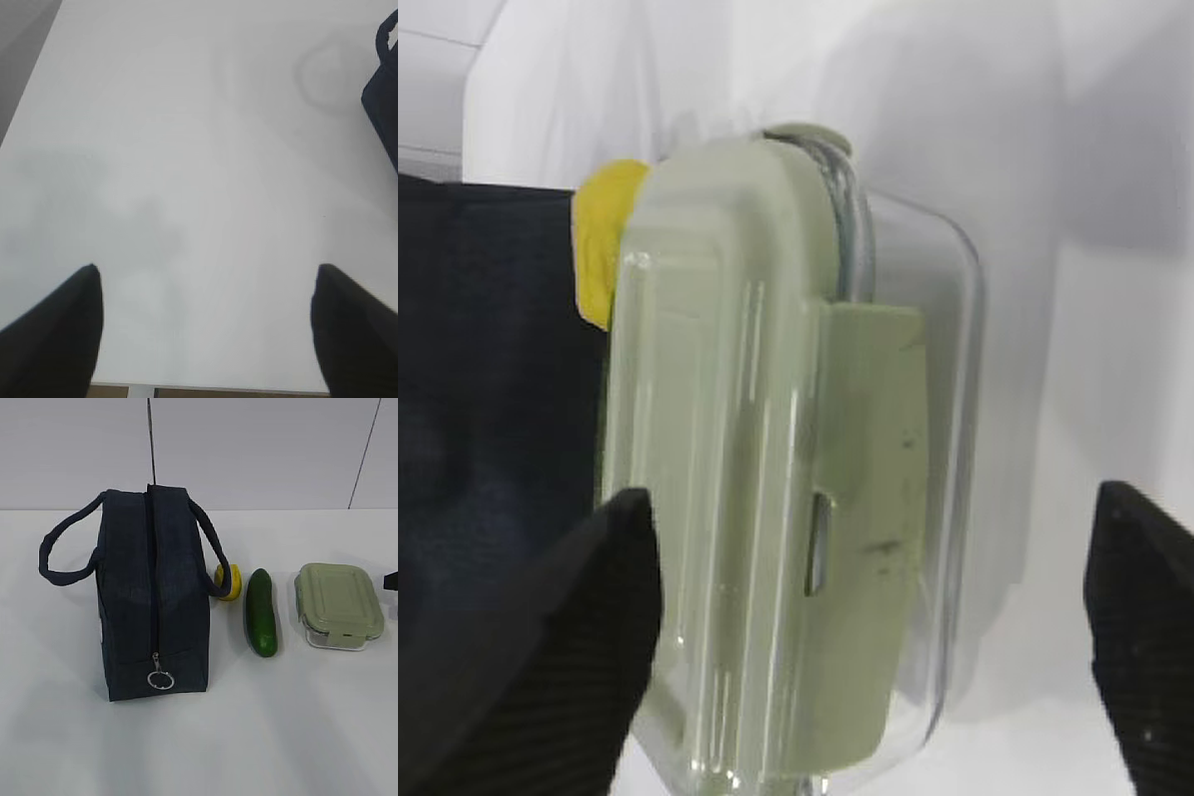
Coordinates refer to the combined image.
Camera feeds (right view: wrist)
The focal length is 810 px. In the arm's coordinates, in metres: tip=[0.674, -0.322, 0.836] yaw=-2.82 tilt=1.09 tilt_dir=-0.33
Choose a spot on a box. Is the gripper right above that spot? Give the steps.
Box: pixel (772, 481)
Going straight down, the gripper lands at: (1122, 526)
Error right in the picture ≈ -0.029 m
Error up in the picture ≈ 0.009 m
Picture right, in the arm's axes = (cos(yaw), sin(yaw)) = (cos(-2.82), sin(-2.82)) = (-0.949, -0.316)
Picture up, in the arm's axes = (-sin(yaw), cos(yaw)) = (0.316, -0.949)
Move = error right × picture right + error up × picture up = -0.029 × (-0.949, -0.316) + 0.009 × (0.316, -0.949) = (0.030, 0.001) m
Goal = tip + move = (0.674, -0.322) + (0.030, 0.001) = (0.704, -0.321) m
Distance to move = √(0.030² + 0.001²) = 0.030 m
Lined up (within 0.02 m)? 0.030 ≥ 0.02, so no
